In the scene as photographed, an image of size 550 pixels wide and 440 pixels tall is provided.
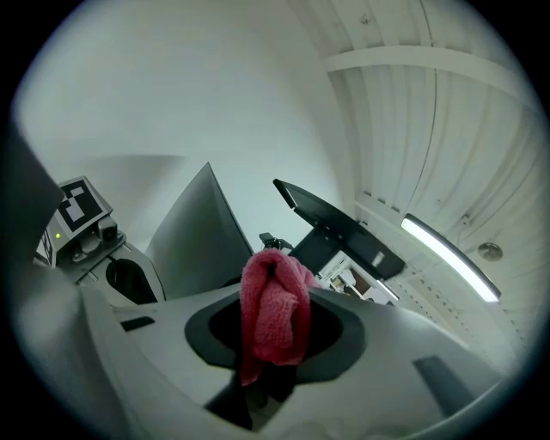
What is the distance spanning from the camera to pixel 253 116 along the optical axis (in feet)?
2.021

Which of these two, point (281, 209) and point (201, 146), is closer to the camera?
point (201, 146)

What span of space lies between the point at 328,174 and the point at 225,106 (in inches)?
40.11

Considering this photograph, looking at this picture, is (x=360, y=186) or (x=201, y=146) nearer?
(x=201, y=146)

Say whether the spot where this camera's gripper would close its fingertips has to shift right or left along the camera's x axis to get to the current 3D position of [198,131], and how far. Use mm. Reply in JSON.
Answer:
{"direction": "left", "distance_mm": 389}

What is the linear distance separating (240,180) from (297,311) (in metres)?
0.829

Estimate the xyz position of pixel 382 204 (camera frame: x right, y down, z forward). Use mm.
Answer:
(1463, -200, 1481)

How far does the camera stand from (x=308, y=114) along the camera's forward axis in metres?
0.748

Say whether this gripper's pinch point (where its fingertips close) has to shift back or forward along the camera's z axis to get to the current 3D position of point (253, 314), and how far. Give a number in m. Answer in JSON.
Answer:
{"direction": "back", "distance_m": 0.039}

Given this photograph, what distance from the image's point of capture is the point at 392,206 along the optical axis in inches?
52.84

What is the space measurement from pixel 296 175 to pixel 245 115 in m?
0.566

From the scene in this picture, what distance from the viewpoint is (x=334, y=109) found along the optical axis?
31.37 inches

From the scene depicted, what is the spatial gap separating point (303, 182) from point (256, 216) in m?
0.496

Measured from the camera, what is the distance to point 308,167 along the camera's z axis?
3.305 feet

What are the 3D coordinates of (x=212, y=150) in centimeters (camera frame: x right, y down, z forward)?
(-34.4, -37.5, 62.0)

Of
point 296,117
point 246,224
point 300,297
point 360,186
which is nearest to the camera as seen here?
point 300,297

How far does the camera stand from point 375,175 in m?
1.250

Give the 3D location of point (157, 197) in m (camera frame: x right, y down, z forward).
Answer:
(-0.663, -0.126, 0.577)

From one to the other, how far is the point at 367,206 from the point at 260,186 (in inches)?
62.39

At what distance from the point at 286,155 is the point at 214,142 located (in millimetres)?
483

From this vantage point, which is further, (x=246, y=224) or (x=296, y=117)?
(x=246, y=224)

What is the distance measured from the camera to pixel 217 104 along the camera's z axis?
0.497 meters

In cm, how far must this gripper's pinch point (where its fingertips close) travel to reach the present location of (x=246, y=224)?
94.8

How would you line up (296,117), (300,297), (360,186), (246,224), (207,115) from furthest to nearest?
(360,186) > (246,224) > (296,117) > (207,115) > (300,297)

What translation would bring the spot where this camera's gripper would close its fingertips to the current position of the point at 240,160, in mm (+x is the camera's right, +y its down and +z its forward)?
(-207, -410, 621)

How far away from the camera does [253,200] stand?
93.8cm

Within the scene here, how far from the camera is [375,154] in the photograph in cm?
103.3
